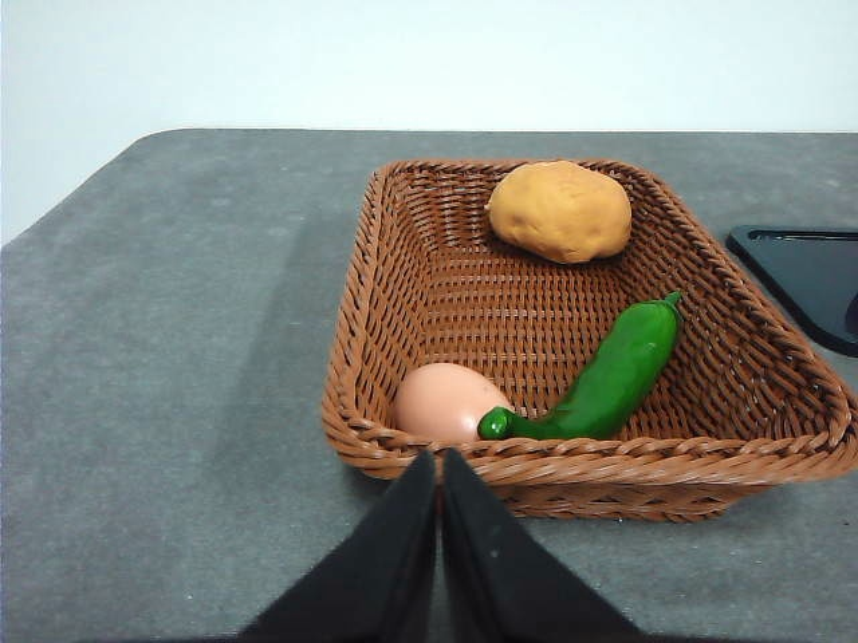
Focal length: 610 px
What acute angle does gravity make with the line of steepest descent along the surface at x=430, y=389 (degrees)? 74°
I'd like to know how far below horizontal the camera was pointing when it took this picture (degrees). 33°
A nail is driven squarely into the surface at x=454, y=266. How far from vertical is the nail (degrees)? 2°
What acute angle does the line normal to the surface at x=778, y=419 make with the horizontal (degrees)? 24°
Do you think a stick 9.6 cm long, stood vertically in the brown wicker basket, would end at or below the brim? no
